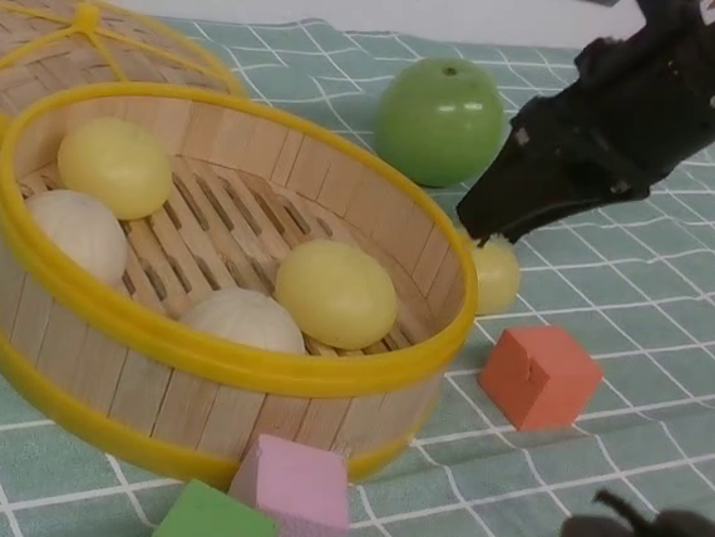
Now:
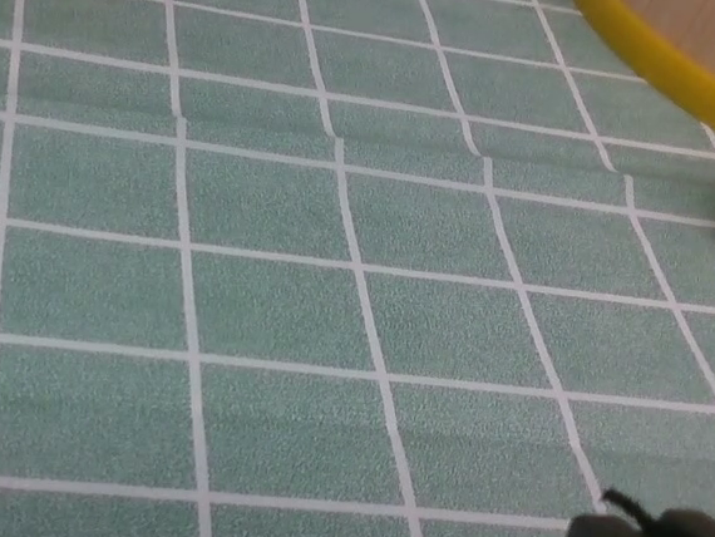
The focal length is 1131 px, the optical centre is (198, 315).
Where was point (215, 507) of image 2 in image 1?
out of view
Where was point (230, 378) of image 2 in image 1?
out of view
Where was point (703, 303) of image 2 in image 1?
out of view
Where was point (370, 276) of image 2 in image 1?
out of view
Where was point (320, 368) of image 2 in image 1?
out of view
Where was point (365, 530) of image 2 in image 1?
out of view
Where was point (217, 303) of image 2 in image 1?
out of view
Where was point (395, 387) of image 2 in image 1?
out of view
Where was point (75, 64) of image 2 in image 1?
out of view
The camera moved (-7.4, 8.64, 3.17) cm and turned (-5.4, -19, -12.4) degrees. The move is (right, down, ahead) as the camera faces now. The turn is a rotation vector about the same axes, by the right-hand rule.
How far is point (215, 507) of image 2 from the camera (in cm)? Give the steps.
Same point in image 1: out of view, so can't triangulate
Estimated depth ≈ 23.8 cm
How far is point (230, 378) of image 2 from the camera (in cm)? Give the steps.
Same point in image 1: out of view, so can't triangulate
Estimated depth ≈ 26.4 cm
